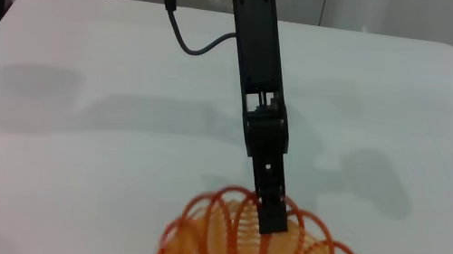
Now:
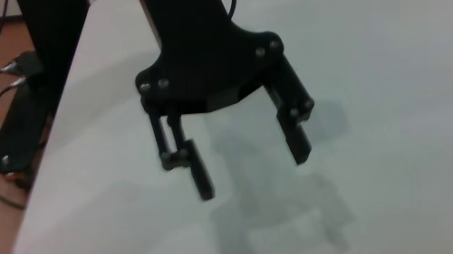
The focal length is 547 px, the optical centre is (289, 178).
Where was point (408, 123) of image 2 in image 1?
[302, 124]
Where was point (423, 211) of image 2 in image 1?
[304, 187]
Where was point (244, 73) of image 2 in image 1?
moved
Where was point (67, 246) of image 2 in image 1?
out of view
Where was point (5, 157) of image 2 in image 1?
out of view
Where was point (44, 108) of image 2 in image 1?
out of view
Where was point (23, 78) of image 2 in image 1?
out of view
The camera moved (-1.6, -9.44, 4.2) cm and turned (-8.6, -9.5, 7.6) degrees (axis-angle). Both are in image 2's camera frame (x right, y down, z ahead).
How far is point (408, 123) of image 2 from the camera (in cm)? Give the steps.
Match in image 1: (302, 124)
Lens distortion: small
Corrected for the turn = (302, 124) rotated by (8.6, 9.5, -7.6) degrees = (382, 30)
Disparity in y = 30 - 123 = -93 px
Pixels from centre = 30 - 178 = -148 px
Depth = (focal length * move down - pixels from centre * move ahead) / disparity = (547 * (-9.44) - (-148) * 4.2) / (-93) = (-5163.68 - (-621.6)) / (-93) = -4542.08 / (-93) = 48.8 cm
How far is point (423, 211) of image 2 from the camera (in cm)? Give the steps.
Match in image 1: (304, 187)
Lens distortion: small
Corrected for the turn = (304, 187) rotated by (8.6, 9.5, -7.6) degrees = (392, 96)
Disparity in y = 96 - 211 = -115 px
Pixels from centre = 96 - 178 = -82 px
Depth = (focal length * move down - pixels from centre * move ahead) / disparity = (547 * (-9.44) - (-82) * 4.2) / (-115) = (-5163.68 - (-344.4)) / (-115) = -4819.28 / (-115) = 41.9 cm
